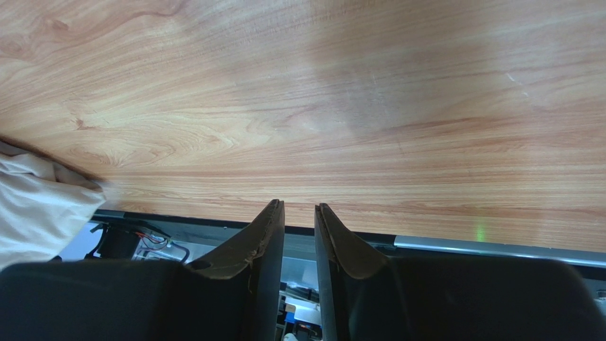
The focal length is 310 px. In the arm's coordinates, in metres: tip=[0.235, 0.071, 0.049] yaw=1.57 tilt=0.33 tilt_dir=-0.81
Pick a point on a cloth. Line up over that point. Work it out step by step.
Cloth: at (51, 200)
Going straight down, the gripper lands at: (314, 139)
Error right in the image ≈ -0.305 m
Error up in the image ≈ -0.190 m
Image right, in the arm's axes = (cos(yaw), sin(yaw)) = (cos(1.57), sin(1.57)) = (0.001, 1.000)
Image up, in the arm's axes = (-sin(yaw), cos(yaw)) = (-1.000, 0.001)
Move = error right * image right + error up * image up = -0.305 * (0.001, 1.000) + (-0.190) * (-1.000, 0.001) = (0.190, -0.305) m
New position = tip + move = (0.235, 0.071) + (0.190, -0.305) = (0.425, -0.234) m
Distance to move = sqrt(0.190^2 + (-0.305)^2) = 0.359 m
Lined up already (within 0.02 m)? 0.359 >= 0.02, so no
